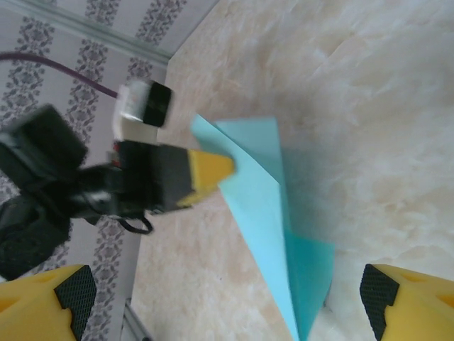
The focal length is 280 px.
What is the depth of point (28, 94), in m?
0.693
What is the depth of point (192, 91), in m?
0.620
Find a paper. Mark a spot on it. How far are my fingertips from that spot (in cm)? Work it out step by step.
Where the fingertips would meet: at (229, 279), depth ~ 9.3 cm
Paper: at (260, 197), depth ~ 23.2 cm
Forward = object depth - fingertip depth = 23.2 - 9.3 = 13.9 cm
Right of the fingertips ~ 2.7 cm
Down from the fingertips ~ -1.6 cm
Distance = sqrt(forward**2 + right**2 + down**2) = sqrt(13.9**2 + 2.7**2 + (-1.6)**2) = 14.2 cm
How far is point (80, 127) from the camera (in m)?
0.749
